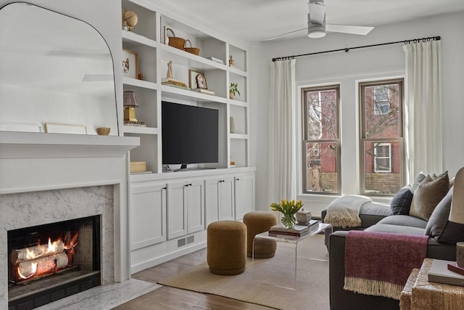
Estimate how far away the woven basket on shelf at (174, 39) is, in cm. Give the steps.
Opposite edges: (166, 29), (185, 44)
Physical size ≈ 29.0 cm
Apparent size = √((185 - 166)² + (44 - 29)²) = 24 px
Focal length ≈ 400 px
Depth = focal length · physical size / apparent size = 400 · 29.0 / 24 = 483.3 cm
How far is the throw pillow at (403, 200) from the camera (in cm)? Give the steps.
Opposite edges: (405, 186), (398, 215)
Physical size ≈ 30.8 cm
Apparent size = √((405 - 398)² + (215 - 186)²) = 30 px
Depth = focal length · physical size / apparent size = 400 · 30.8 / 30 = 410.7 cm
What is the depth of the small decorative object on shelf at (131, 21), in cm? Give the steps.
Opposite edges: (130, 10), (130, 30)
Physical size ≈ 20.7 cm
Apparent size = 30 - 10 = 20 px
Depth = focal length · physical size / apparent size = 400 · 20.7 / 20 = 414.0 cm
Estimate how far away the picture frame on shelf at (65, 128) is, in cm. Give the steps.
Opposite edges: (44, 127), (86, 129)
Physical size ≈ 32.6 cm
Apparent size = √((86 - 44)² + (129 - 127)²) = 42 px
Depth = focal length · physical size / apparent size = 400 · 32.6 / 42 = 310.5 cm
